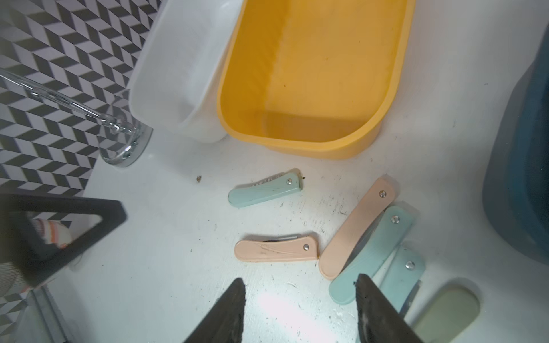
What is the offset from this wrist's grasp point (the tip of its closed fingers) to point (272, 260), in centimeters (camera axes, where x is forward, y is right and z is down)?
(10.4, -1.4, 3.1)

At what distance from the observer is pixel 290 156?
222 mm

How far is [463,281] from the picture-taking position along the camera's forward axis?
0.462ft

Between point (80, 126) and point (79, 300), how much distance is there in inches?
12.80

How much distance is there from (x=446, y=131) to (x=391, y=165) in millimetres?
50

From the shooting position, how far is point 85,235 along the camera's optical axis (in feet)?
0.452

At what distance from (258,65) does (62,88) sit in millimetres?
442

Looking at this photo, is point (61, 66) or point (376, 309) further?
point (61, 66)

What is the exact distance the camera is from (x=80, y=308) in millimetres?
324

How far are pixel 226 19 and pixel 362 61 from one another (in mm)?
262

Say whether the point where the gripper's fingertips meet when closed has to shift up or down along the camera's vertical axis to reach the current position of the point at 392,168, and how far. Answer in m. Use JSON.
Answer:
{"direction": "up", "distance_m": 0.057}

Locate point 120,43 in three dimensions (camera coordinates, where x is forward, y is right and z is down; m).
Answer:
(0.433, -0.362, -0.279)

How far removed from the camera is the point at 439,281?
146 mm

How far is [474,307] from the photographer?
134 mm

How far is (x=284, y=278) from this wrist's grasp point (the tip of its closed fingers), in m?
0.113

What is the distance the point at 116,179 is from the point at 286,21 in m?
0.400

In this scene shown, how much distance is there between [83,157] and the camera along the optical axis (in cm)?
43.7

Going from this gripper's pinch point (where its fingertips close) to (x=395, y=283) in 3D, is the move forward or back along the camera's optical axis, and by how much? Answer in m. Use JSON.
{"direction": "forward", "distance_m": 0.057}

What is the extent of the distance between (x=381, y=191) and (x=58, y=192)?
630 millimetres

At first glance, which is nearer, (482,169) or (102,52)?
(482,169)

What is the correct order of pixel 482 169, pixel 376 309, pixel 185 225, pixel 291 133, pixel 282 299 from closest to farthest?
pixel 376 309 → pixel 482 169 → pixel 282 299 → pixel 291 133 → pixel 185 225

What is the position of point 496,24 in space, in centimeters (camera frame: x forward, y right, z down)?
(16.8, 18.9, -12.4)

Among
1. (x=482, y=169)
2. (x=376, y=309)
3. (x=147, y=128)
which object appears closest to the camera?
(x=376, y=309)

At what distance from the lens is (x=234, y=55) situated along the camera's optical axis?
217 millimetres

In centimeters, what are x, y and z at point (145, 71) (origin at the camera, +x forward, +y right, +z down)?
(29.2, -20.6, -14.8)

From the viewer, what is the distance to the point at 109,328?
288 mm

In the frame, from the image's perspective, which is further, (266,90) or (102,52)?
(102,52)
